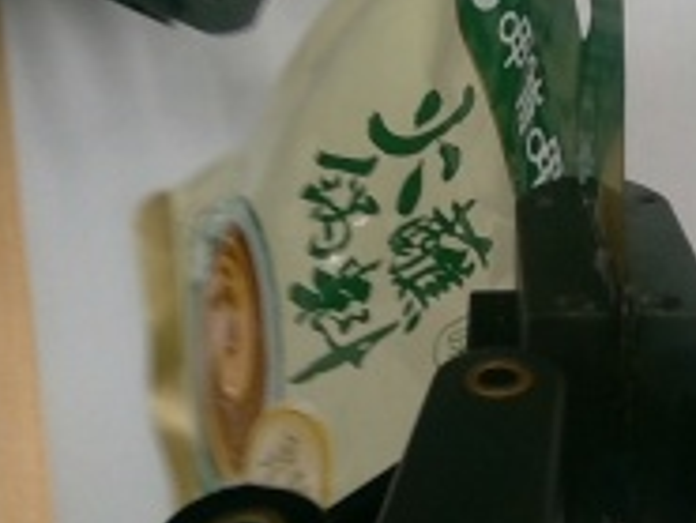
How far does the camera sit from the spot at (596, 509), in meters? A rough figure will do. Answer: about 0.08 meters
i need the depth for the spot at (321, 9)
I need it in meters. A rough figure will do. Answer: about 0.25 meters
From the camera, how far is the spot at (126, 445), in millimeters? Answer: about 231 millimeters
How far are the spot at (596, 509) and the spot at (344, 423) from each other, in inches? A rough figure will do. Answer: about 5 inches
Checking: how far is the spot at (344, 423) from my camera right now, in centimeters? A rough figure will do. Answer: about 21 centimeters
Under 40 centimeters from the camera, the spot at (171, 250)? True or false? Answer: true
